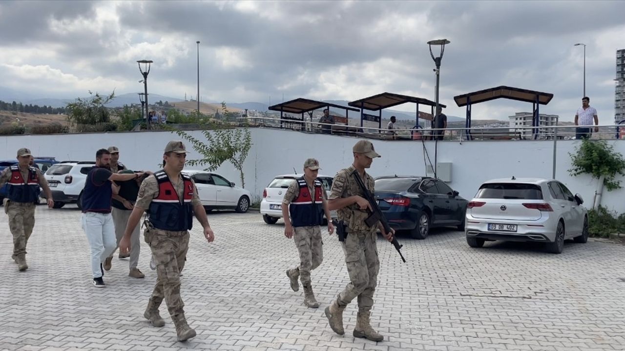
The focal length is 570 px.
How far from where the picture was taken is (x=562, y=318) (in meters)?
6.70

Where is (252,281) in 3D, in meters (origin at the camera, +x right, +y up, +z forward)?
(-0.90, -1.58, 8.55)

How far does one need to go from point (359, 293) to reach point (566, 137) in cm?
1417

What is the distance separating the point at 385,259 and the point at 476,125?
45.3 feet

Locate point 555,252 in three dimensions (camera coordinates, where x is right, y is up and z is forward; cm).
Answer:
(493, -156, 1162)

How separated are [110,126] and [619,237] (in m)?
24.8

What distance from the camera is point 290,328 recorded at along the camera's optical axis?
6074mm

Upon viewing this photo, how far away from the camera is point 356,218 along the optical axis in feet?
18.5

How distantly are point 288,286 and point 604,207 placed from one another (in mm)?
11979

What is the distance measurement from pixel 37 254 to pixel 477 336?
8.42 meters

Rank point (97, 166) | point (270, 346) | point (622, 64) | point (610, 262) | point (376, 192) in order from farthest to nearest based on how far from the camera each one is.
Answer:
point (622, 64) > point (376, 192) > point (610, 262) > point (97, 166) > point (270, 346)

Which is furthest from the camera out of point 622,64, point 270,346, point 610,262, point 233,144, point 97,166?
point 622,64

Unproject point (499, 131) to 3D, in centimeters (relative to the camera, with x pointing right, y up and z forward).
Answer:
(613, 143, 1880)

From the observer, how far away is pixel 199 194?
1828cm

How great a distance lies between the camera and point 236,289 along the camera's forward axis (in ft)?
26.1

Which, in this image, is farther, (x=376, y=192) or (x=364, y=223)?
(x=376, y=192)

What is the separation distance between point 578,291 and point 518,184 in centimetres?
384

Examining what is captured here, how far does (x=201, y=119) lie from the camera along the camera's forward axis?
35.9 m

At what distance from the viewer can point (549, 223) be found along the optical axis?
11258 mm

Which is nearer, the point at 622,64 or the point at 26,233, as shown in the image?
the point at 26,233

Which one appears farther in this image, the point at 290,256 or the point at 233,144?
the point at 233,144

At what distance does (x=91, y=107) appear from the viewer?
34.4m

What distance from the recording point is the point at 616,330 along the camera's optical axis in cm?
625
